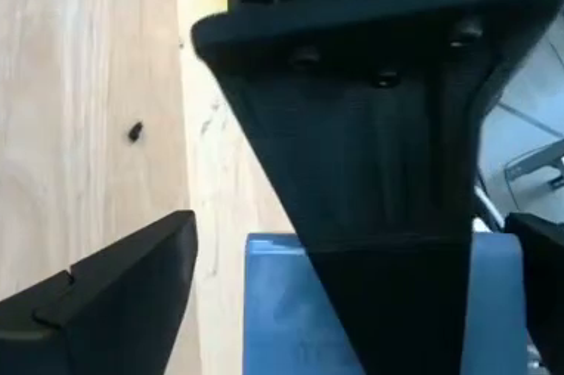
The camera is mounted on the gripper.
To get my fingers lined up with the blue charger block at [304, 374], which way and how far do I move sideways, in mm?
-> 9 mm to the left
Please tell me the depth of the blue charger block at [304, 374] as seen from the camera.
A. 176 mm
B. 354 mm
C. 713 mm
D. 87 mm
-> D. 87 mm
